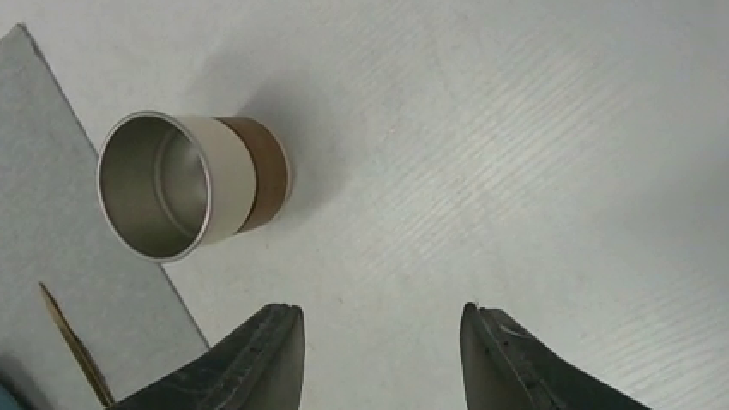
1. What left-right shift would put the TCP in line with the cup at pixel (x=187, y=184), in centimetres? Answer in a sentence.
The left-right offset of the cup at pixel (x=187, y=184) with respect to the end effector is 11.5 centimetres left.
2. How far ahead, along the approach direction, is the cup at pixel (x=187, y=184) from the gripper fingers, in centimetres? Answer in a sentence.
The remaining forward travel before the fingers are even with the cup at pixel (x=187, y=184) is 19.6 centimetres.
